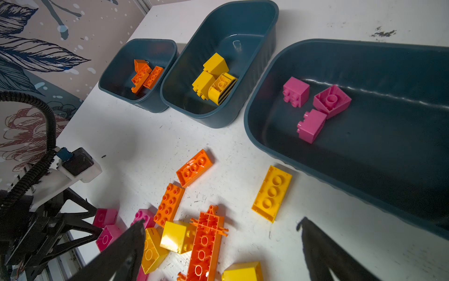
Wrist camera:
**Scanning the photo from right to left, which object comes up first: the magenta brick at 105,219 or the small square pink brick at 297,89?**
The small square pink brick.

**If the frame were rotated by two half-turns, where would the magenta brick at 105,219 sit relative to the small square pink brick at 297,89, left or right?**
Left.

